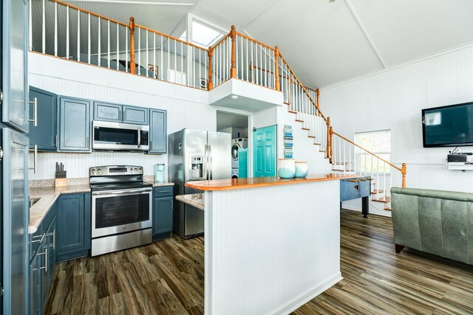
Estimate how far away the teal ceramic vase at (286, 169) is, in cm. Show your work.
Edge pixels: (286, 158), (286, 178)
True span ≈ 20.0 cm
Apparent span = 178 − 158 = 20 px
Focal length ≈ 220 px
Depth = focal length × true span / apparent span = 220 × 20.0 / 20 = 220.0 cm
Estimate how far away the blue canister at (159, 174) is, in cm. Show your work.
Edge pixels: (159, 163), (159, 183)
True span ≈ 35.5 cm
Apparent span = 183 − 163 = 20 px
Depth = focal length × true span / apparent span = 220 × 35.5 / 20 = 390.5 cm
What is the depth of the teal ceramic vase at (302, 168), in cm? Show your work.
Edge pixels: (301, 161), (301, 177)
True span ≈ 16.8 cm
Apparent span = 177 − 161 = 16 px
Depth = focal length × true span / apparent span = 220 × 16.8 / 16 = 231.0 cm
